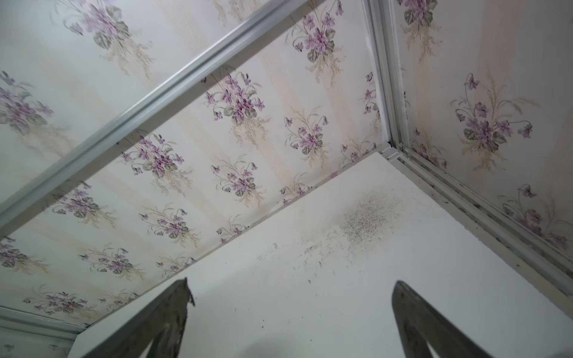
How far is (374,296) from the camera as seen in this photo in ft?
1.15

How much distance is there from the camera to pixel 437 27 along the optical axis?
0.32m

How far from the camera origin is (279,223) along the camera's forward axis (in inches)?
22.18

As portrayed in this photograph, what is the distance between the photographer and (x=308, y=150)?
567 millimetres

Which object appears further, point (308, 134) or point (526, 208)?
point (308, 134)

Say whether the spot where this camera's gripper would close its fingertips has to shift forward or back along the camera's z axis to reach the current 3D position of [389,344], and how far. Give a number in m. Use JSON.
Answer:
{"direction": "forward", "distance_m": 0.209}

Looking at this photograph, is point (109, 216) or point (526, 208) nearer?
point (526, 208)

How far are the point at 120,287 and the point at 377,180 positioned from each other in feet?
2.79

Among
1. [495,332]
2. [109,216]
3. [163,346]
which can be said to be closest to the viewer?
[163,346]

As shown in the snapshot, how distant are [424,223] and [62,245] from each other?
877 mm

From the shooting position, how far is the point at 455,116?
38.0cm

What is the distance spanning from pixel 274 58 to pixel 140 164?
15.38 inches

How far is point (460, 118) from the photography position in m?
0.37

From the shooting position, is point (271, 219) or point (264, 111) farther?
point (271, 219)

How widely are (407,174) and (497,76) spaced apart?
24.5 cm

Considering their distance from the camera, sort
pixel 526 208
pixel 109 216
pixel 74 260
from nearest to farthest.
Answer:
pixel 526 208
pixel 109 216
pixel 74 260

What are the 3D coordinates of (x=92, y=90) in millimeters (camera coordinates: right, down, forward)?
(-381, -158, 389)

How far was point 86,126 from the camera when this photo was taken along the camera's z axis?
415 millimetres

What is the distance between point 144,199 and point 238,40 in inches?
17.23

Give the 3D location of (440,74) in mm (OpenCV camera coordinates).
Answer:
(275, -174, 363)

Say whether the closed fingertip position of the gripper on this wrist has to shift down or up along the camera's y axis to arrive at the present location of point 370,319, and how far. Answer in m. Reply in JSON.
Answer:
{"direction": "down", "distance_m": 0.169}

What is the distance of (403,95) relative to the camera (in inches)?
19.08

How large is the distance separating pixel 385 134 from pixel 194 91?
51.0 cm

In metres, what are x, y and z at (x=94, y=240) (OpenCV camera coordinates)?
(-0.533, 0.159, 0.549)

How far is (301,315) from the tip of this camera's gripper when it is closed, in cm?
35.2

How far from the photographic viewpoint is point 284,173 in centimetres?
58.9

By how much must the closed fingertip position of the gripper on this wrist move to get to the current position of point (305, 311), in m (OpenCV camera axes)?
(0.032, 0.190, 0.294)
